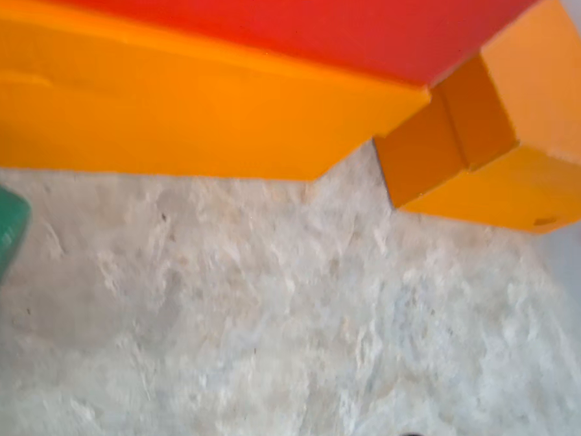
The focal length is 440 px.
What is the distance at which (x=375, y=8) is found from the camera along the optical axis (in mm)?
229

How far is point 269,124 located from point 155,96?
0.09 metres

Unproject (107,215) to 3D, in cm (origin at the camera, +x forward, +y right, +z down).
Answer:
(26.2, -11.8, -0.1)

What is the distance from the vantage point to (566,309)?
1.826 feet

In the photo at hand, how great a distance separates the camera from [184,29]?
198 mm

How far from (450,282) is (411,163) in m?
0.11

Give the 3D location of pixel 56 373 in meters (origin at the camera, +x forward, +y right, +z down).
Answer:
(0.213, -0.125, 0.078)

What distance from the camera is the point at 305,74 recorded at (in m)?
0.25

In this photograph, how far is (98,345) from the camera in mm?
232

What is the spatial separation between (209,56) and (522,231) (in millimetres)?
479

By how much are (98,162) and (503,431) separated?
38.1 cm

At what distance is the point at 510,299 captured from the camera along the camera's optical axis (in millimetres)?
493

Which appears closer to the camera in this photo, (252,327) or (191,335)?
(191,335)

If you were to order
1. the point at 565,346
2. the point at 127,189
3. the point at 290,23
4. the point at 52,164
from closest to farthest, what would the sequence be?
the point at 290,23 → the point at 52,164 → the point at 127,189 → the point at 565,346

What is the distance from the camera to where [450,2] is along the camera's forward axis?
9.54 inches

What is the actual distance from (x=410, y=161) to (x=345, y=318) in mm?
166

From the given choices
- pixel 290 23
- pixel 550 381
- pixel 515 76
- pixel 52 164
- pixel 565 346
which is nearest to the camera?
pixel 290 23

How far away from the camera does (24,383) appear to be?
202 millimetres

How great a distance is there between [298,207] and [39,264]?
20.6 centimetres

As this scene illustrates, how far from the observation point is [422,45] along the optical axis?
26.9 cm

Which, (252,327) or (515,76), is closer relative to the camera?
(252,327)

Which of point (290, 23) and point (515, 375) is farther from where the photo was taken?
point (515, 375)

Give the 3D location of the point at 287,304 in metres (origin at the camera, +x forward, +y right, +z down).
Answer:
(0.323, -0.006, 0.058)
